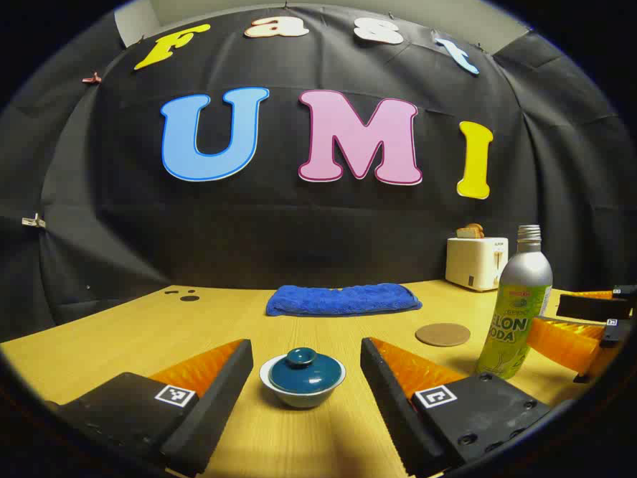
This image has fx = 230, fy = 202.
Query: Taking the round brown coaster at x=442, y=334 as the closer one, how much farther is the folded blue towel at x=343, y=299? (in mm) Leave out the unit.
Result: 205
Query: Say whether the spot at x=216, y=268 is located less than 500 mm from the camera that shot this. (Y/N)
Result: N
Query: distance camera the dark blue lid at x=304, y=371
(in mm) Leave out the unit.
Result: 162
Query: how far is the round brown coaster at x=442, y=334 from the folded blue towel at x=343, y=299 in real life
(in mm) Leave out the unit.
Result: 252
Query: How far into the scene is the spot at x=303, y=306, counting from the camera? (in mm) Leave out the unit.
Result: 482
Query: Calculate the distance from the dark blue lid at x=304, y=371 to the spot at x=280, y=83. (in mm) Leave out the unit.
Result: 758
